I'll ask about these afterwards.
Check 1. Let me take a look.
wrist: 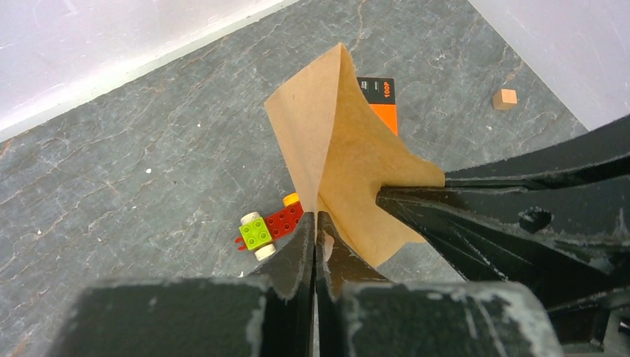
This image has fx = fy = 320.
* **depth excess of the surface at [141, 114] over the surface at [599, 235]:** 16.1 in
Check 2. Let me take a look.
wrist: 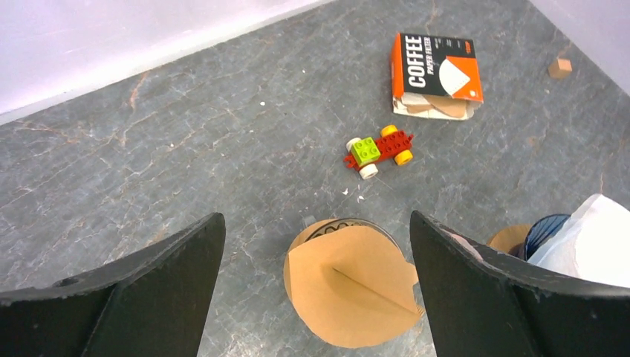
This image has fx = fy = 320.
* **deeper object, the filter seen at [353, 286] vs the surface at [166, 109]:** the surface at [166, 109]
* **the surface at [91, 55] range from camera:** 19.6 in
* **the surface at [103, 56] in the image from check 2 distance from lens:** 20.0 in
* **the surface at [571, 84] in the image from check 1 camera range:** 22.0 in
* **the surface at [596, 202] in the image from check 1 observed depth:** 3.3 in
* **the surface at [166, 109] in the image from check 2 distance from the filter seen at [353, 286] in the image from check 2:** 15.9 in
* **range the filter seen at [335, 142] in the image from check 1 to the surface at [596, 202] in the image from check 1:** 3.5 in
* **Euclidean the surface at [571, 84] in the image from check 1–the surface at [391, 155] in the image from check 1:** 24.0 in
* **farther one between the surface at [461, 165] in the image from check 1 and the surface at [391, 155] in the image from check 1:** the surface at [461, 165] in the image from check 1
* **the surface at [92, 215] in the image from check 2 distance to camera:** 17.5 in
